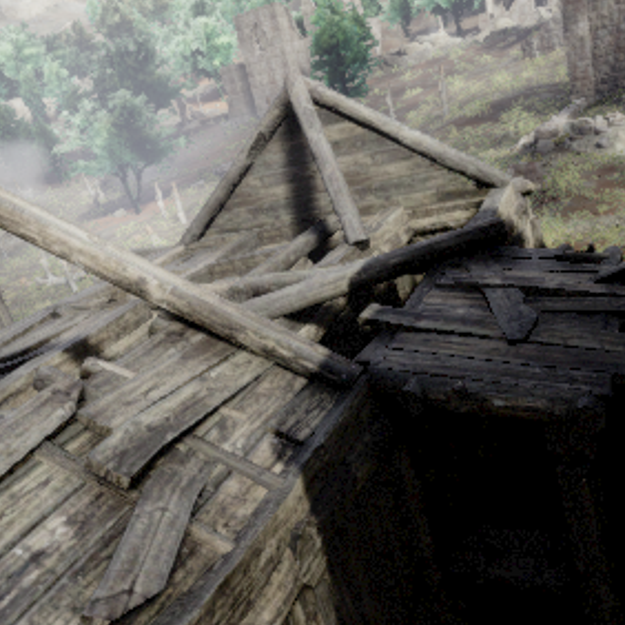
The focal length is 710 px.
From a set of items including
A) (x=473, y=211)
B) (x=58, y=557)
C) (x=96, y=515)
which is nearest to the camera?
(x=58, y=557)

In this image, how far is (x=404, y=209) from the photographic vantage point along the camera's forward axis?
54.8 feet

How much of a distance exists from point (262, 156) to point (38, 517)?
13.4m

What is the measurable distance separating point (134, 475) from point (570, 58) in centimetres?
4264

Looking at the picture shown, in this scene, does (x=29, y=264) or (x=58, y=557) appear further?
(x=29, y=264)

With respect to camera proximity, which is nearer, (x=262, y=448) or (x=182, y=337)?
(x=262, y=448)

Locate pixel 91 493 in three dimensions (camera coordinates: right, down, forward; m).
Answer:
(-1.83, 1.53, 5.89)

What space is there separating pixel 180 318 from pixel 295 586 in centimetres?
379

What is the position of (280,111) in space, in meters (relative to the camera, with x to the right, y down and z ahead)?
(-0.67, -4.46, 16.92)

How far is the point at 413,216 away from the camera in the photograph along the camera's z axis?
16.7 metres

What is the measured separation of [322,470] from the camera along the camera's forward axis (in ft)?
22.5

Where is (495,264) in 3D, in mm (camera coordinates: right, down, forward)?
(2809, -687, 10822)

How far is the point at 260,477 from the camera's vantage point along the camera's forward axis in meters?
6.43

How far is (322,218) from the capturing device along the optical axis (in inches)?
691

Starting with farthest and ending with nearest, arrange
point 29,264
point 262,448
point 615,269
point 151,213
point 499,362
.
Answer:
point 151,213
point 29,264
point 615,269
point 499,362
point 262,448

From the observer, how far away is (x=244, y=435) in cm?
693

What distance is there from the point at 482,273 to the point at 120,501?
21.1 ft

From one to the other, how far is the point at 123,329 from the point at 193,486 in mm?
8276

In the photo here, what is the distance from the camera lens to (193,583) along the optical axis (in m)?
5.34

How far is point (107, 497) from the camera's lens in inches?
232

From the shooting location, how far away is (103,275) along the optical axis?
8.52m

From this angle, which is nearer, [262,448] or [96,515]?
[96,515]

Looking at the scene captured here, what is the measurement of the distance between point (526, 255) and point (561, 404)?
14.4 ft
